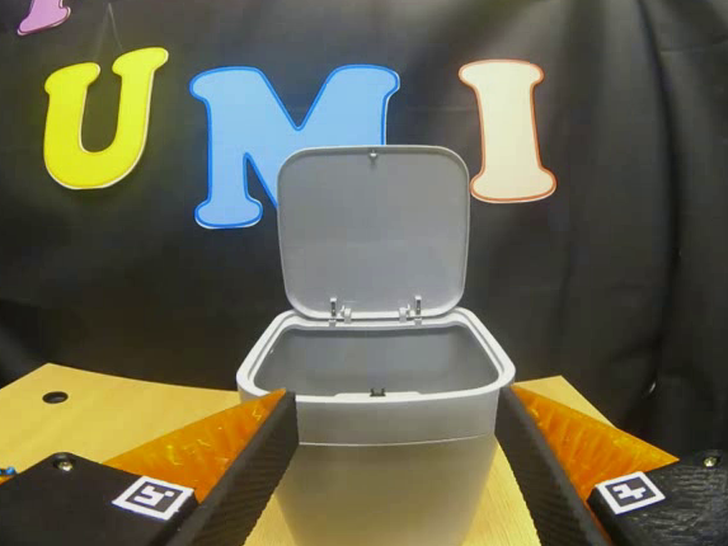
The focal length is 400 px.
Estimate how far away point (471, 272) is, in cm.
69.2
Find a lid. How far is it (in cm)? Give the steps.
Location: (371, 198)
Endpoints: (278, 232), (468, 232)
Span in pixels = 468 - 278 = 190 px
True span ≈ 19.7 cm
Distance = focal length · true span / span in pixels = 400 · 19.7 / 190 = 41.5 cm
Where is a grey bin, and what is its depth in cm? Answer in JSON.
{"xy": [388, 359], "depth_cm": 43.4}
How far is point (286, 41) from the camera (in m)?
0.62
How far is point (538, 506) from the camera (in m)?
0.08
